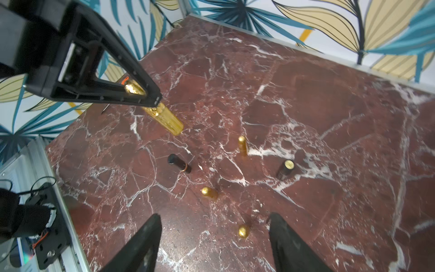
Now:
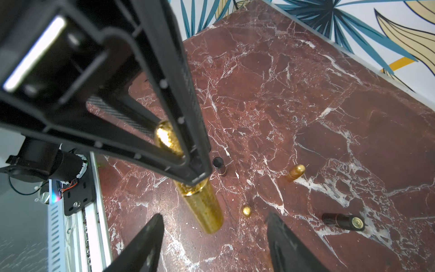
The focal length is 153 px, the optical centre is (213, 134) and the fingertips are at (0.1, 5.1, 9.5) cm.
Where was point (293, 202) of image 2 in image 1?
[251, 172]
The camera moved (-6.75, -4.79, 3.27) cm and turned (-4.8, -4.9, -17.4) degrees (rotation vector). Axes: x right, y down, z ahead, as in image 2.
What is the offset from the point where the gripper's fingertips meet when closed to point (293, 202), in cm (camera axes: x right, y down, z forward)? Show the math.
In image 1: (251, 172)
Lens distortion: small
With the camera's turn undone = (251, 172) rotated by (4.8, 4.9, 17.4) degrees = (253, 171)
Shift in x = 253 − 293 = -40 px
Pixels from centre = 253 − 213 = 40 px
Depth = (focal length × move right − pixels from centre × move ahead) / shift = (153 × (-6.75) − 40 × 3.27) / (-40) = (-1032.75 − 130.8) / (-40) = -1163.55 / (-40) = 29.1 cm
Right of the camera ≈ 15.3 cm
Down from the camera ≈ 12.2 cm
From the fingertips = (right, down, depth) − fingertips = (15.3, 12.2, 29.1) − (0.1, 5.1, 9.5) = (15.2, 7.1, 19.6) cm
Would closing now pinch that exact spot? no
